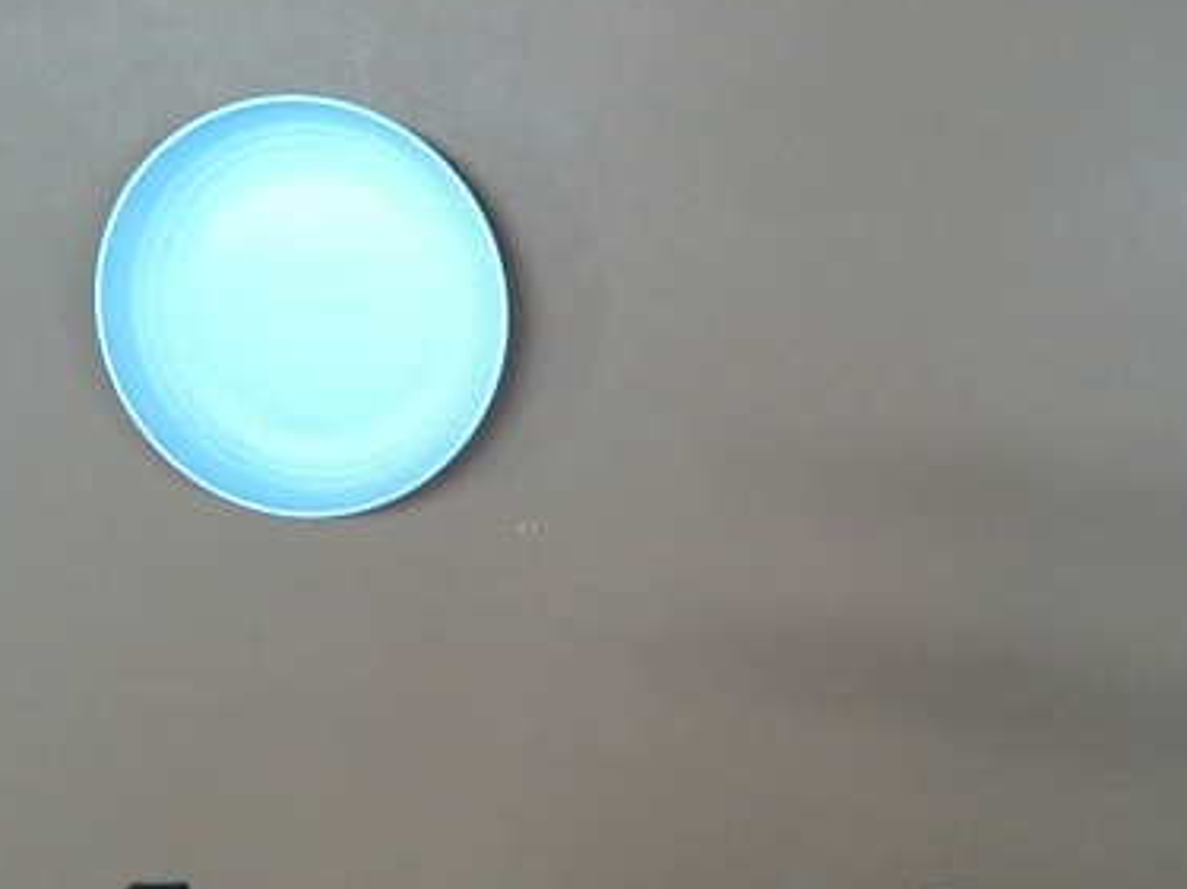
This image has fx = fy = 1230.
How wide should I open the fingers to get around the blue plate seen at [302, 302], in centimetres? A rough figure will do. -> I'd put it at 20 centimetres.
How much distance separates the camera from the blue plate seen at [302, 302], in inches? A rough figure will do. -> Maybe 24 inches.
